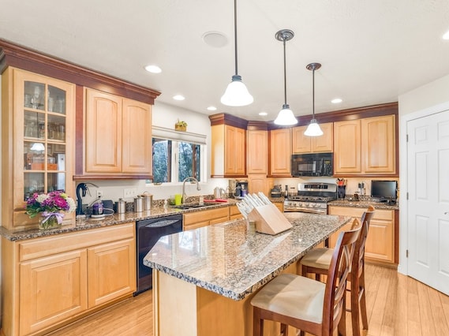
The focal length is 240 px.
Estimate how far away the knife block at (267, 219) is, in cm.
179.3
